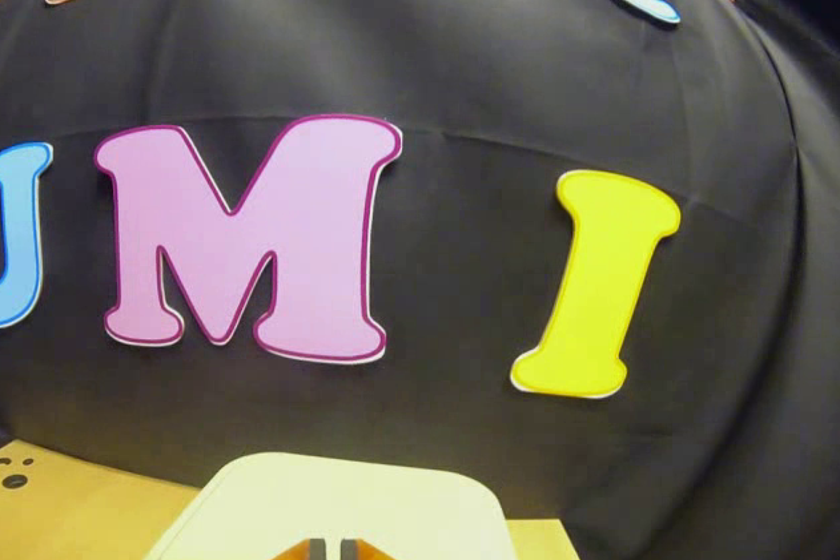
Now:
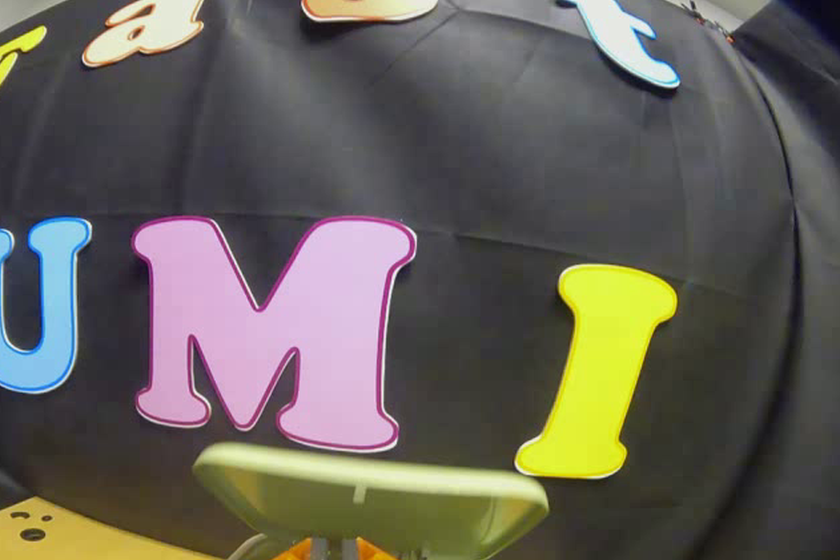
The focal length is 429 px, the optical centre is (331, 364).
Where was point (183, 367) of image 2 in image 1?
[152, 281]
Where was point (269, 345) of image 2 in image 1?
[244, 250]
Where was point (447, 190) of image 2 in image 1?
[436, 90]
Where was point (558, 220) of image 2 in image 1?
[556, 125]
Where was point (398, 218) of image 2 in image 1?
[383, 117]
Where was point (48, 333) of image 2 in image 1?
[12, 262]
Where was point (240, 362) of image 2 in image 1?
[213, 270]
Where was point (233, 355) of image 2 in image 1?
[205, 264]
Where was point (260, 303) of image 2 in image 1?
[232, 207]
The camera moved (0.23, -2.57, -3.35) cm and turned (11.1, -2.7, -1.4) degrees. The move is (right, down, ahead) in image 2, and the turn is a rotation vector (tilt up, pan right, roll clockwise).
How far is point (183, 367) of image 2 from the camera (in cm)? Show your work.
Same point in image 1: (152, 281)
Lens distortion: too large to triangulate
Depth by eye ≈ 50.5 cm
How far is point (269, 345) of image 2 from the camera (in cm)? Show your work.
Same point in image 1: (244, 250)
Lens distortion: too large to triangulate
Depth by eye ≈ 47.6 cm
